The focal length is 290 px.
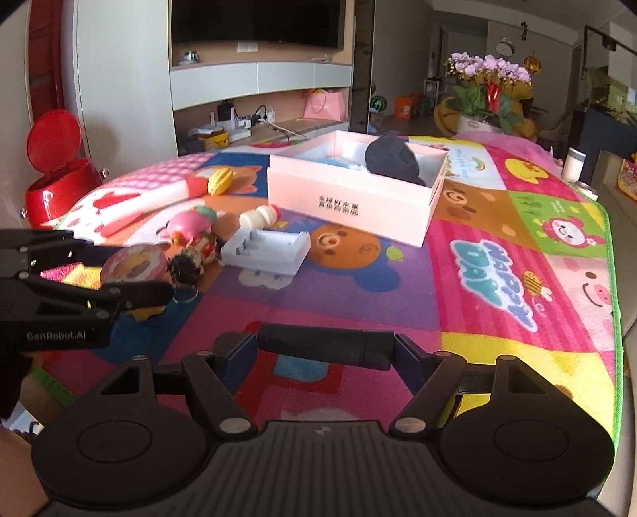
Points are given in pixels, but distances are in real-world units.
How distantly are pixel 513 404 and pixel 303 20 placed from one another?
2.268m

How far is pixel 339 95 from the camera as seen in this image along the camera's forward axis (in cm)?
207.6

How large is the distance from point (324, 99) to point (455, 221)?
7.018 ft

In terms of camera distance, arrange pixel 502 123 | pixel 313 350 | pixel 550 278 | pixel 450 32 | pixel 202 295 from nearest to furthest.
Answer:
pixel 313 350 < pixel 202 295 < pixel 550 278 < pixel 502 123 < pixel 450 32

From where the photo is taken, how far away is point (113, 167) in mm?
930

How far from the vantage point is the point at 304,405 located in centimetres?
16.5

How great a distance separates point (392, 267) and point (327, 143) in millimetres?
270

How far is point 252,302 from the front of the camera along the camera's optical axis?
0.774 ft

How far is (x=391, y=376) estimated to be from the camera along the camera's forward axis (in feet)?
0.599

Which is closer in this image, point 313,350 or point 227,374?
point 227,374

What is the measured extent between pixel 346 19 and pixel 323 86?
2.430 feet

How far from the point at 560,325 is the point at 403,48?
460.2cm

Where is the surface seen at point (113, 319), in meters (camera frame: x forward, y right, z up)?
(0.121, -0.105, -0.026)

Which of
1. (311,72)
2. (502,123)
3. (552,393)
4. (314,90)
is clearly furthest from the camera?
(314,90)

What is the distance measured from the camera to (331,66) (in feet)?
6.046

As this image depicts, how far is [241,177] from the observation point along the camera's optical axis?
0.454 meters

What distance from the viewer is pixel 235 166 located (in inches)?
19.46

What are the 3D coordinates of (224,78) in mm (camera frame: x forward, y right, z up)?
(1215, -495, 954)

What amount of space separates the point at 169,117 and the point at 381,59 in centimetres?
309.5

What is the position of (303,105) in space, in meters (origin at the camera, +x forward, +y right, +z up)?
(2.169, -0.155, 1.332)

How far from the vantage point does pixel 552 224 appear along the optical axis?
0.394m

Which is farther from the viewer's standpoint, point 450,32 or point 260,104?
point 450,32

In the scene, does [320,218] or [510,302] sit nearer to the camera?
[510,302]
